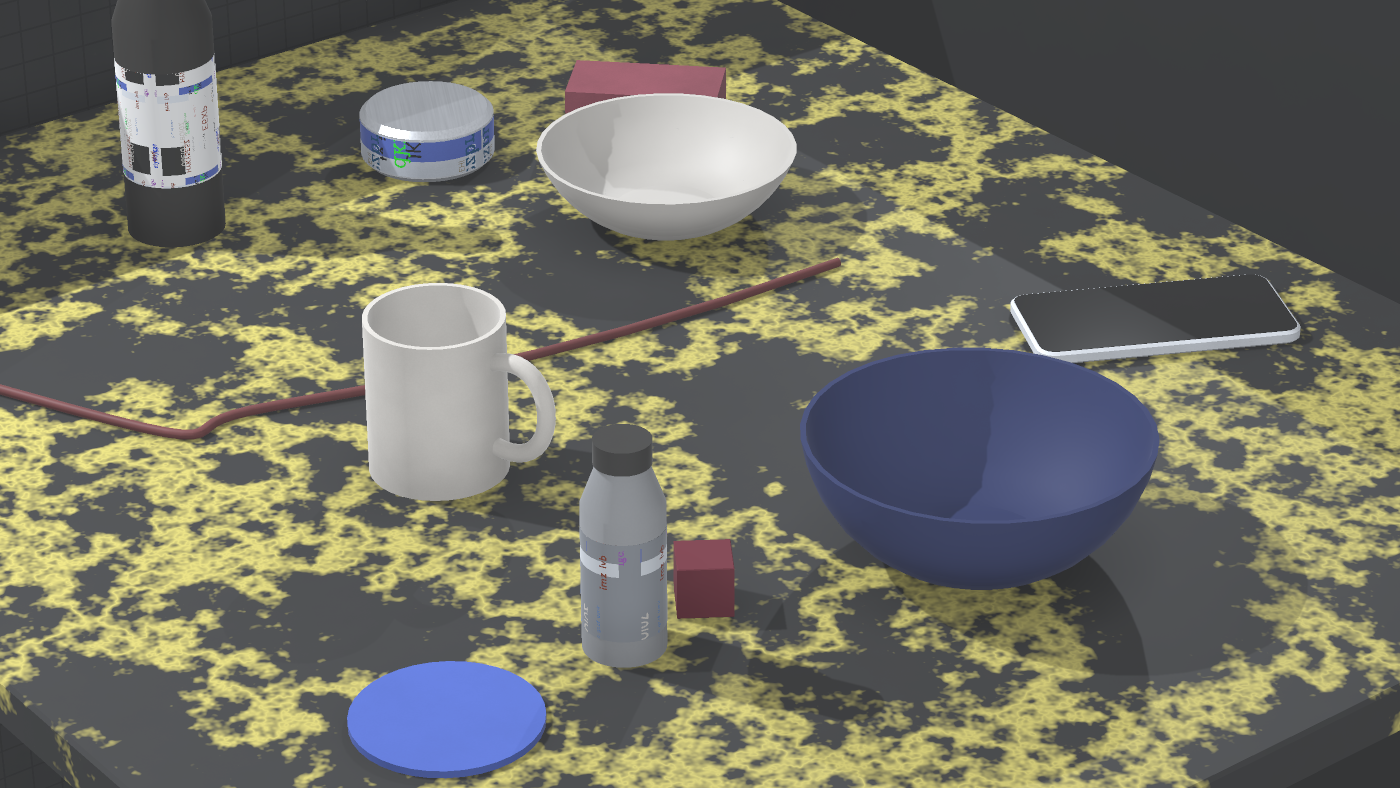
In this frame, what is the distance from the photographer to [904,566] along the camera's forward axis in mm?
1974

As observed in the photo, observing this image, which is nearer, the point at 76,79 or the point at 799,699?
the point at 799,699

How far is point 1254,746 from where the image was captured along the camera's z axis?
6.165 ft

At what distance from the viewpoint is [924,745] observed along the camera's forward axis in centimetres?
188.0

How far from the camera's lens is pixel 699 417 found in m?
2.167

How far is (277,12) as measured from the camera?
2.595m

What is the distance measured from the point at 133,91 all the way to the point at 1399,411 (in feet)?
2.522

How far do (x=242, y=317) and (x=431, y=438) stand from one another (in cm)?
25.1

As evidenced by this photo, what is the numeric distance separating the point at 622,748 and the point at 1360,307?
2.069 feet

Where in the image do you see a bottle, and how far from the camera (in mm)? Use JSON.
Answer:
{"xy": [623, 551], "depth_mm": 1908}

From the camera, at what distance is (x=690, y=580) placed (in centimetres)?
197.0

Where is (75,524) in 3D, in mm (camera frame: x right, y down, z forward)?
(-334, 70, 2065)

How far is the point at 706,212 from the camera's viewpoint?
231.3 centimetres

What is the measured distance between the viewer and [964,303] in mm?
2288

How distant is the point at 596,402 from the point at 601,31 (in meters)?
0.524

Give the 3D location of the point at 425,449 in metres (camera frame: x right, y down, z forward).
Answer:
(-0.147, 0.030, 2.071)

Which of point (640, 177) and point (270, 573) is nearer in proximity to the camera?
point (270, 573)

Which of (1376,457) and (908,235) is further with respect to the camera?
(908,235)

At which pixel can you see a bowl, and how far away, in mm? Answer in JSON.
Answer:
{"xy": [978, 462], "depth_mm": 2089}
